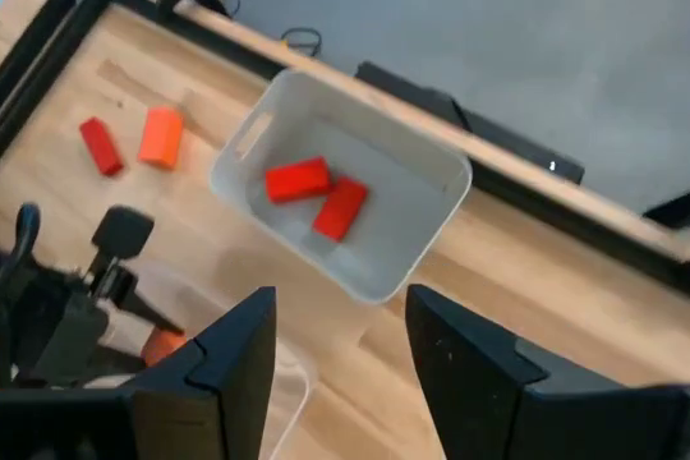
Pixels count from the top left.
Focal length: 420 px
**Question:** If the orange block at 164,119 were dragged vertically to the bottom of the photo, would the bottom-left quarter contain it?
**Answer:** yes

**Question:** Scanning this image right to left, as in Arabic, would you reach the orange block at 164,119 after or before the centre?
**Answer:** after

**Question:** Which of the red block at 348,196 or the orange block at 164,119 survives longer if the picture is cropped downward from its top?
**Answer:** the red block

